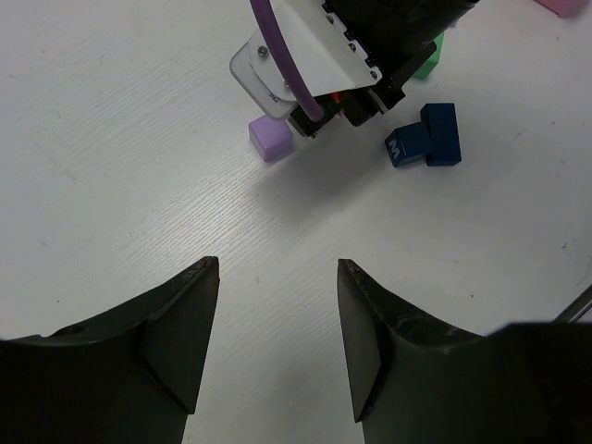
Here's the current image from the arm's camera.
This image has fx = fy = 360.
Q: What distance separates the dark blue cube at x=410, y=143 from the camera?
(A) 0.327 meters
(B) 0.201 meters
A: (A) 0.327 meters
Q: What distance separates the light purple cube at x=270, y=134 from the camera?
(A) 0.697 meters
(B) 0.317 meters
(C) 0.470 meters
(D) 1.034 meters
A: (B) 0.317 meters
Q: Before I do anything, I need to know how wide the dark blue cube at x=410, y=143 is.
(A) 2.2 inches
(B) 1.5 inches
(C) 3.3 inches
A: (B) 1.5 inches
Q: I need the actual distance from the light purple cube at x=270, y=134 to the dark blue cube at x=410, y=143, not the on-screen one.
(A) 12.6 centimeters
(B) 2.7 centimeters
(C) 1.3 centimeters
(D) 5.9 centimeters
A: (A) 12.6 centimeters
